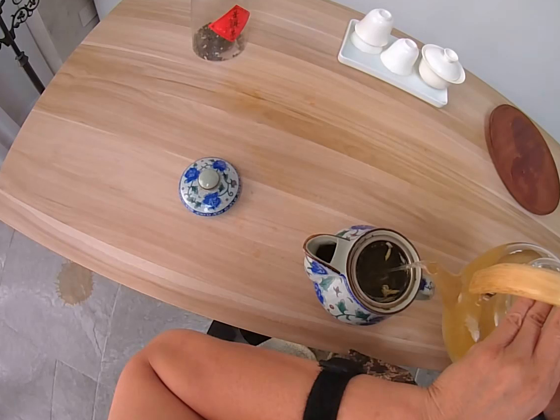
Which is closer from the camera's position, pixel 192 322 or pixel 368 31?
pixel 368 31

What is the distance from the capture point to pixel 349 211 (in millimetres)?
381

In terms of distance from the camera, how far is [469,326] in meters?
0.196

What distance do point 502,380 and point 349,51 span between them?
494mm

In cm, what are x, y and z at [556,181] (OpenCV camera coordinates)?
(60.8, -7.9, 46.7)

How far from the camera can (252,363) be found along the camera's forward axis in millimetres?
190

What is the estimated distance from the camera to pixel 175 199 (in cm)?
35.0

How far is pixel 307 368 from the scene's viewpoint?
187 millimetres

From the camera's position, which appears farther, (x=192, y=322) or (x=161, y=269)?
(x=192, y=322)

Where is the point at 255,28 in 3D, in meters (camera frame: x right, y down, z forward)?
(-0.048, -0.301, 0.439)

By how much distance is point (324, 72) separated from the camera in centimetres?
43.9

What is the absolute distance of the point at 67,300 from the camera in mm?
877

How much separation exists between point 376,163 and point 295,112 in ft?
0.442

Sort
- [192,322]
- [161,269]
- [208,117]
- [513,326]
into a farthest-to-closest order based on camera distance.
1. [192,322]
2. [208,117]
3. [161,269]
4. [513,326]

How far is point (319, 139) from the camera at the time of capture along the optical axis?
405 mm

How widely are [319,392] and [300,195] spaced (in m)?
0.251

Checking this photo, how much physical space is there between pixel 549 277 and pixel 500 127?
493 mm

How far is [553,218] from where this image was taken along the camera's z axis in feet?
1.464

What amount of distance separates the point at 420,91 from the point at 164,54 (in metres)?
0.421

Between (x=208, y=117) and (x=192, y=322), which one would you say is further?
(x=192, y=322)

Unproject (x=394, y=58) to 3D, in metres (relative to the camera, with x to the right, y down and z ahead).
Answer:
(0.184, -0.260, 0.442)

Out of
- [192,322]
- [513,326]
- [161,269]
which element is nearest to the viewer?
[513,326]

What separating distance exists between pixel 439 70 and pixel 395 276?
355 millimetres
